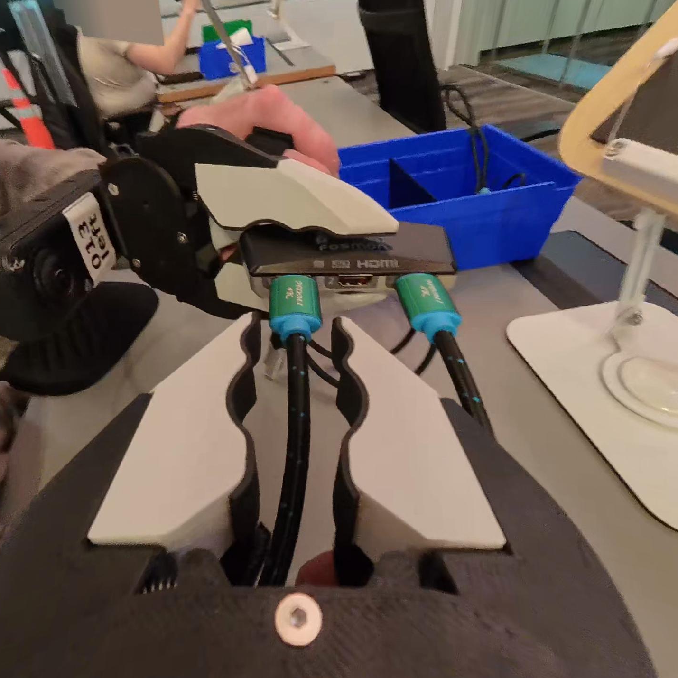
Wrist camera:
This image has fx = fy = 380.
1. closer to camera: pixel [442, 8] or pixel [585, 239]?
Pixel [585, 239]
2. How far away does pixel [472, 382] sit from the point where this was shot in millimeters?
Around 124 mm
3. Estimate the distance that separates pixel [609, 221] and pixel [472, 382]. Measure in millimeters.
Around 586 mm
